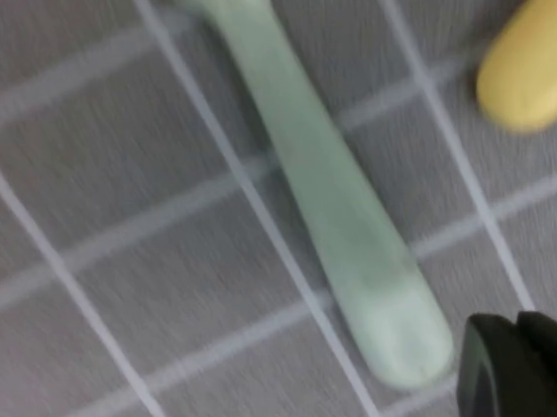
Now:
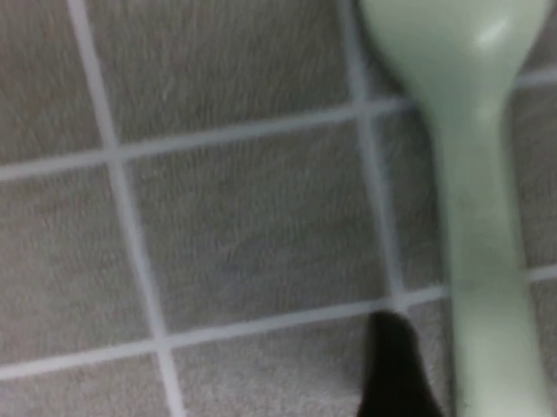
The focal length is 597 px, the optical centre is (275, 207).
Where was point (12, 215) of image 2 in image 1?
out of view
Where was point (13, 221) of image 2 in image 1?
out of view
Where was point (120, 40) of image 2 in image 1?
out of view
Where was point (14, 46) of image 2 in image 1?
out of view
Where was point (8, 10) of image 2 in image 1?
out of view
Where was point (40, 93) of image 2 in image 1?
out of view
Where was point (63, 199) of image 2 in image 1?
out of view
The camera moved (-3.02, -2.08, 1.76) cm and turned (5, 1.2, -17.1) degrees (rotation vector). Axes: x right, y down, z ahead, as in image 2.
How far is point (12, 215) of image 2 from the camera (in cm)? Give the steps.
In image 1: out of view, so can't triangulate
Depth by eye: about 12.5 cm
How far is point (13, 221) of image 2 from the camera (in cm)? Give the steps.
In image 1: out of view, so can't triangulate
Depth by eye: about 12.5 cm
